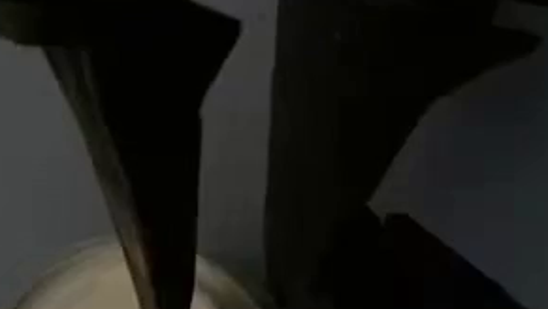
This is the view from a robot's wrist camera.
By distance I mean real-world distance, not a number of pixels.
<question>Please give distance of pixel 72,127 from pixel 292,125.</question>
<answer>Roughly 4.2 inches.</answer>
<question>Guess how far pixel 409,0 is from the lens.</question>
<answer>Maybe 4.3 inches.</answer>
<question>Estimate the camera's range to pixel 68,198.</question>
<answer>Roughly 8.2 inches from the viewpoint.</answer>
<question>Pixel 72,127 vs pixel 366,46, which is nearer the lens?</question>
<answer>Pixel 366,46 is nearer.</answer>
<question>Along the optical axis, what's the offset from pixel 292,125 to pixel 211,93?</question>
<answer>Depth difference is 2.5 inches.</answer>
<question>At what distance from the camera does pixel 112,168 appear?</question>
<answer>Roughly 4.1 inches from the viewpoint.</answer>
